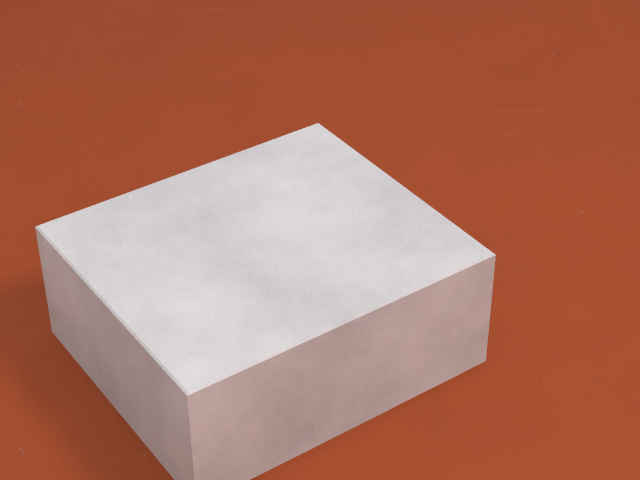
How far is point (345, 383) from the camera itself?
1.574 ft

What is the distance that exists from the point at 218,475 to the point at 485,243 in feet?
0.61

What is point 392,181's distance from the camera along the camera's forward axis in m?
0.53

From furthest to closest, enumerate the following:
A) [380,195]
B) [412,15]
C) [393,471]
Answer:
[412,15], [380,195], [393,471]

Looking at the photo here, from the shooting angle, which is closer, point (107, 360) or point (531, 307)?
point (107, 360)

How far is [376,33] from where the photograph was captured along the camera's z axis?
0.76 metres

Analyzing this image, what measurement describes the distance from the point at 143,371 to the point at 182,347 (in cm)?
2.0

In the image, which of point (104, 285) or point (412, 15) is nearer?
point (104, 285)

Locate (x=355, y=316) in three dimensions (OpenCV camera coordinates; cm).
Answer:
(1.3, 2.7, 46.5)

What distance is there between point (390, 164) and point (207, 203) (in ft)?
0.48

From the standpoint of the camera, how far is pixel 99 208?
20.43 inches

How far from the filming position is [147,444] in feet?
1.60

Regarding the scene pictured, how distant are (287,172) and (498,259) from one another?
4.24 inches

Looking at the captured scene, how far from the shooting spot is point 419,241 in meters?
0.50

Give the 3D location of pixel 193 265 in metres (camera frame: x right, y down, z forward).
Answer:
(-0.047, 0.009, 0.489)

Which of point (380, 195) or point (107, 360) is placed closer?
point (107, 360)

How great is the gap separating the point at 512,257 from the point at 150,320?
0.620ft

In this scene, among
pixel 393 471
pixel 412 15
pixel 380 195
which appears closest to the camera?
pixel 393 471

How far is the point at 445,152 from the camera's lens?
65.3cm

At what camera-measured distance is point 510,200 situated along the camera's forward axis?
619 millimetres

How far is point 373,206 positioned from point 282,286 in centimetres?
6.1

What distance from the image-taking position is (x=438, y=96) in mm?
697

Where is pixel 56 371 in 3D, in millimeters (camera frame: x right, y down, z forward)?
(-105, 52, 523)
